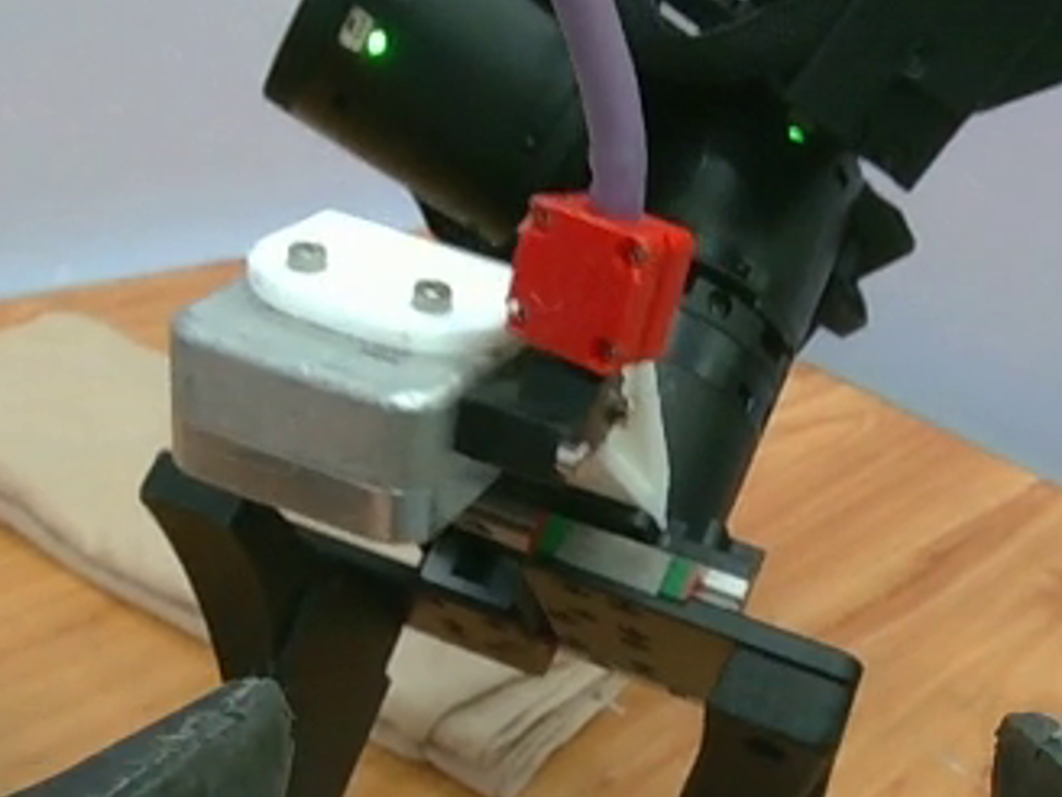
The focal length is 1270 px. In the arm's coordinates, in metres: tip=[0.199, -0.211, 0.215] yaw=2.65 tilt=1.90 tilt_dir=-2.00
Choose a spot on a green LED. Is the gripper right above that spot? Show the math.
Green LED: pixel (373, 43)
Going straight down, the gripper lands: below the picture
Gap right in the picture ~ -0.061 m
Gap up in the picture ~ 0.132 m
Picture right, in the arm's axes = (cos(yaw), sin(yaw)) = (cos(2.65), sin(2.65)) = (-0.882, 0.472)
Picture up, in the arm's axes = (-sin(yaw), cos(yaw)) = (-0.472, -0.882)
Move = gap right * picture right + gap up * picture up = -0.061 * (-0.882, 0.472) + 0.132 * (-0.472, -0.882) = (-0.009, -0.145) m
Target = tip + move = (0.199, -0.211) + (-0.009, -0.145) = (0.190, -0.356) m
Length of the move = sqrt((-0.009)**2 + (-0.145)**2) = 0.145 m
Lined up (within 0.02 m)? 0.145 >= 0.02, so no
